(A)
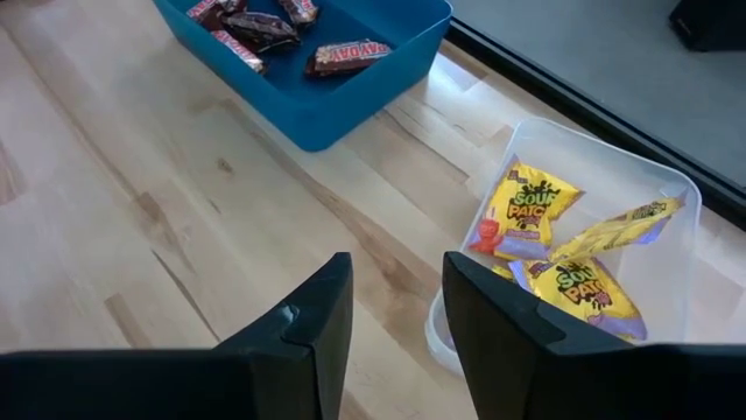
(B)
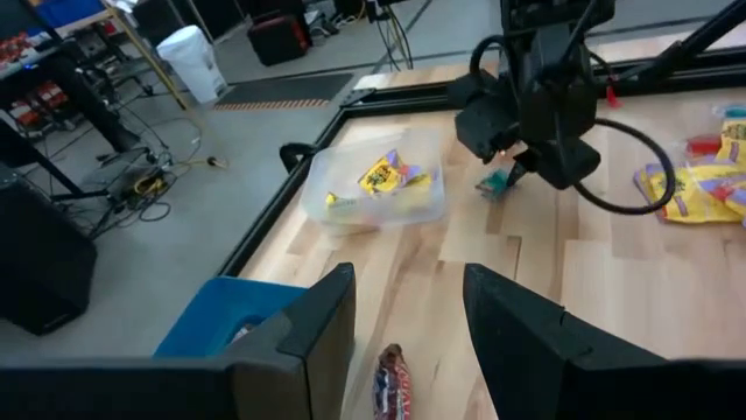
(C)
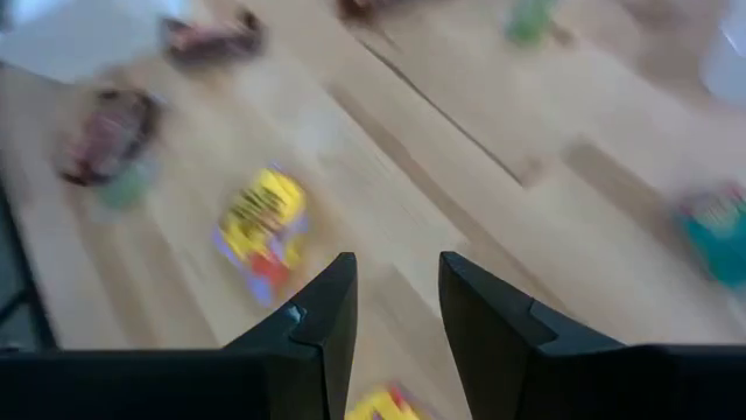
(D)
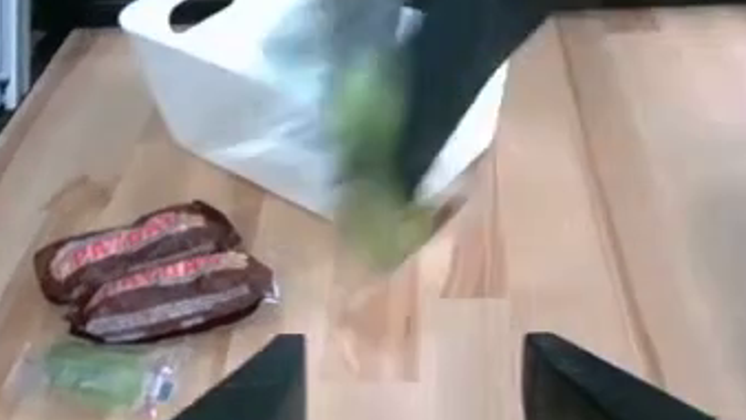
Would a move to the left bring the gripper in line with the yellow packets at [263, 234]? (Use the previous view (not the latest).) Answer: yep
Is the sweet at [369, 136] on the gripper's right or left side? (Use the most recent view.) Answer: left
